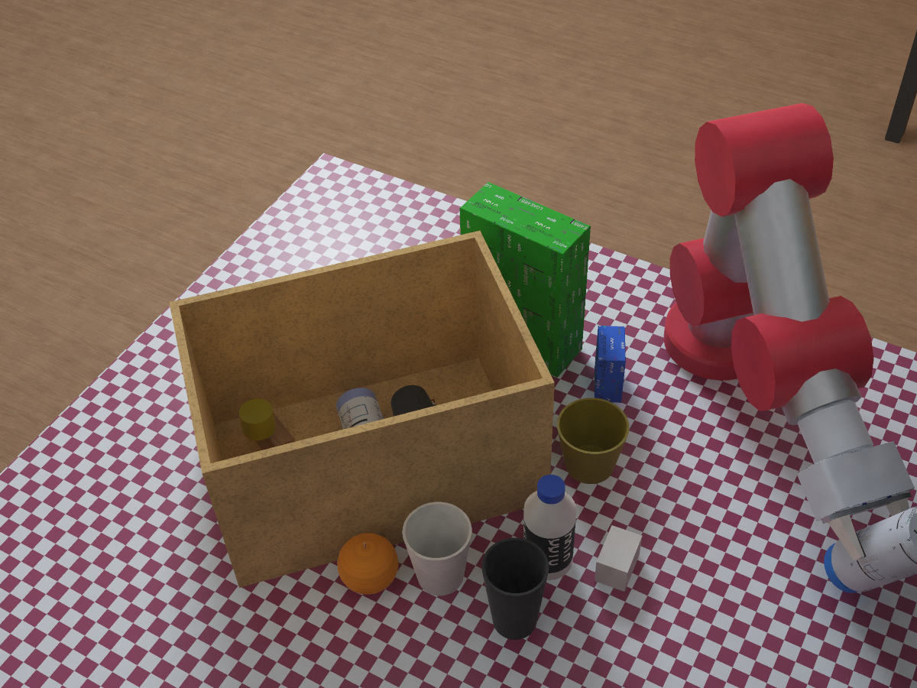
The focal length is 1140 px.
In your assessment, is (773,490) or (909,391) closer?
(773,490)

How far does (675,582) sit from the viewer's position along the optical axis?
1.308m

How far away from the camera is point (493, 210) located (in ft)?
4.658

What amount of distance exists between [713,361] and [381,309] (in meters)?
0.436

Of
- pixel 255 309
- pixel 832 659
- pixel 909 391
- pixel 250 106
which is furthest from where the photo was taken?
pixel 250 106

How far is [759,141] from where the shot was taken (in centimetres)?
125.0

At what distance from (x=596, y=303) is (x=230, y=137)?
2138 mm

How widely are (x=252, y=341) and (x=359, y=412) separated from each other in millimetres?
158

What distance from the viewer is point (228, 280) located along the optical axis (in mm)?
1674

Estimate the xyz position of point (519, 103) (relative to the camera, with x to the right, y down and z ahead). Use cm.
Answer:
(18.8, -74.5, 354.8)

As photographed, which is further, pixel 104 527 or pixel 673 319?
pixel 673 319

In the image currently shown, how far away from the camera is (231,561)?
1281 mm

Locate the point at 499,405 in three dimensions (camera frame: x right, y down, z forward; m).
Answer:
(0.044, 0.066, 1.228)

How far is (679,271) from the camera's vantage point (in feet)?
4.821

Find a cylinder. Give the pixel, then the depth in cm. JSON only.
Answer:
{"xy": [257, 419], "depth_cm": 135.9}

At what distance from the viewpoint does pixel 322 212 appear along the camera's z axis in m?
1.771

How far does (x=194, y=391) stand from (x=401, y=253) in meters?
0.304

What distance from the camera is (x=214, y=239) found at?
3159mm
